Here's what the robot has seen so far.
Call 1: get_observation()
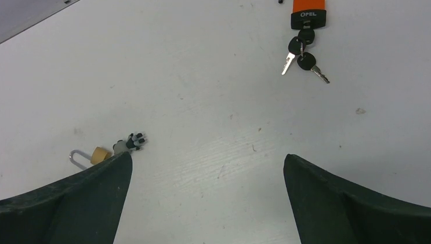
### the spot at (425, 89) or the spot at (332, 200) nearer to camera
For the spot at (425, 89) versus the spot at (332, 200), closer to the camera is the spot at (332, 200).

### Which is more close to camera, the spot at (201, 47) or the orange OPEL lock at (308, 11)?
Checking the spot at (201, 47) against the orange OPEL lock at (308, 11), the one with less depth is the orange OPEL lock at (308, 11).

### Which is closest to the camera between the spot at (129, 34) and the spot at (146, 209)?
Comparing how far the spot at (129, 34) and the spot at (146, 209) are from the camera, the nearer is the spot at (146, 209).

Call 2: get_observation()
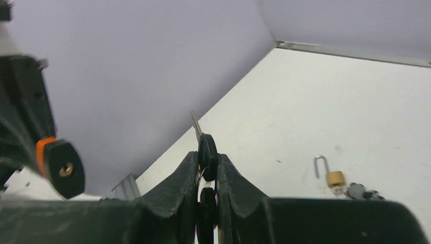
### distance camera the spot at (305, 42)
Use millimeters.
Relative to the camera, the spot at (305, 42) sits at a depth of 873 mm.

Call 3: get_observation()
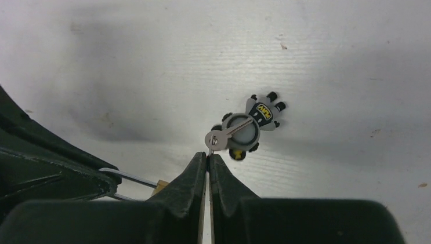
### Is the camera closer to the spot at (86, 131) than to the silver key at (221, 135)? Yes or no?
No.

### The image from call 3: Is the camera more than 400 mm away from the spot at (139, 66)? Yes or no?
No.

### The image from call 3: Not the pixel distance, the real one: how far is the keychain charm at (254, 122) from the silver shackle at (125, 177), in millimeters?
Measured point to point, the keychain charm at (254, 122) and the silver shackle at (125, 177) are 109 mm apart.

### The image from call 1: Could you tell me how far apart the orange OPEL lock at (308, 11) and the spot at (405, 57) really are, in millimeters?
As the crow flies, the orange OPEL lock at (308, 11) to the spot at (405, 57) is 137 mm.

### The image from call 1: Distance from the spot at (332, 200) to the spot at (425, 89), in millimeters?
distance from the spot at (425, 89) to the spot at (332, 200) is roughly 320 mm

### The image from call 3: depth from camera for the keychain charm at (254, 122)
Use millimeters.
The distance between the lens and the keychain charm at (254, 122) is 171 mm.

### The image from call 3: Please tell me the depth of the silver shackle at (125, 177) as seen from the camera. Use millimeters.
Seen from the camera, the silver shackle at (125, 177) lies at a depth of 196 mm.

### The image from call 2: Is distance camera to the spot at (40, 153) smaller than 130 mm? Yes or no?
No.

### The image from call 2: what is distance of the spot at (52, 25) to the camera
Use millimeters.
The range from the camera to the spot at (52, 25) is 657 mm.

